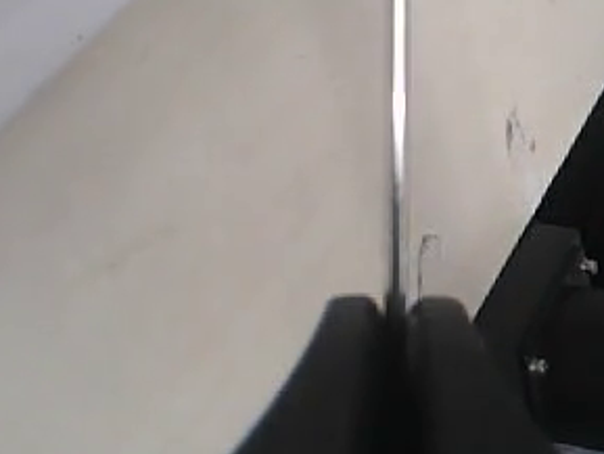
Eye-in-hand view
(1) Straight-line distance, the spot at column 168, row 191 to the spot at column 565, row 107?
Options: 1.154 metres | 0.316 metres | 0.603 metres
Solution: 0.316 metres
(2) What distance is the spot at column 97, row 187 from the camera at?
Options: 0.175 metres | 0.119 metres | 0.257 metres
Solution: 0.257 metres
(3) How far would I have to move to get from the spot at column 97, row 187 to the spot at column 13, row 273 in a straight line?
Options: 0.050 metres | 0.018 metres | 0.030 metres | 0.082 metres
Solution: 0.030 metres
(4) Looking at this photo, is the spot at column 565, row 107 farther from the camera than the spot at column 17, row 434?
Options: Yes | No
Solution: Yes
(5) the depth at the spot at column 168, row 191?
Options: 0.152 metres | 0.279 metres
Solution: 0.279 metres
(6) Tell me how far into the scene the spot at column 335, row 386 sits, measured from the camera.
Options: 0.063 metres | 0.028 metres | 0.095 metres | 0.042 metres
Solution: 0.095 metres
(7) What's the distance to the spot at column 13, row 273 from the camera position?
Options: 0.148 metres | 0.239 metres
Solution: 0.239 metres
